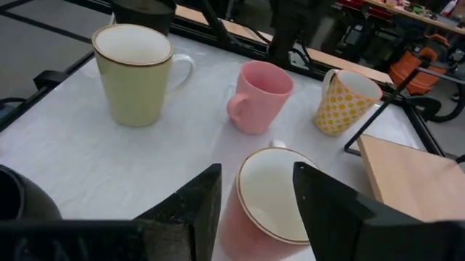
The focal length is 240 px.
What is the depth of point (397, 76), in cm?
250.9
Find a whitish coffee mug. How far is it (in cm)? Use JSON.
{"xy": [133, 48], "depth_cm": 28.7}
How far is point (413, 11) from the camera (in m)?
2.42
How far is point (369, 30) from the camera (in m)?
2.45
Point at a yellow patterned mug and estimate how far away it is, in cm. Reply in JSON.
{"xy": [351, 93], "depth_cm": 38.2}
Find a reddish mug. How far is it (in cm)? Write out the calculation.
Location: (265, 83)
Endpoints: (241, 130), (273, 65)
Size in the image = √((273 - 241)² + (130 - 65)²) = 72 px
Real size ≈ 11.9 cm
Depth = focal length · real size / size in the image = 240 · 11.9 / 72 = 39.7 cm
